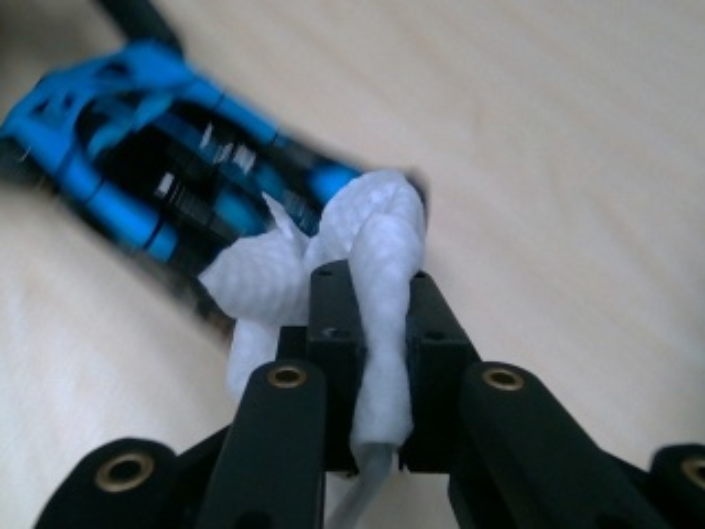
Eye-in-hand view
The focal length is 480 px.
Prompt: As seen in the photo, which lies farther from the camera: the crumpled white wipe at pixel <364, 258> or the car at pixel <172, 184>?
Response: The car.

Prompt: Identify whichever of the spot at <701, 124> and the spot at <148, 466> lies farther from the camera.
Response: The spot at <701, 124>.

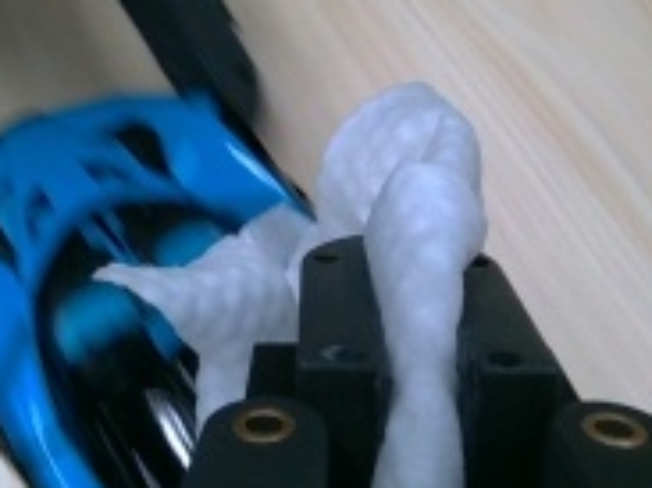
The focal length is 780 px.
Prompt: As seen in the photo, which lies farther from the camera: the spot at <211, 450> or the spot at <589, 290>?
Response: The spot at <589, 290>.

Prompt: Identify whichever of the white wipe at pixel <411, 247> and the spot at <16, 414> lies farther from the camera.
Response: The spot at <16, 414>.

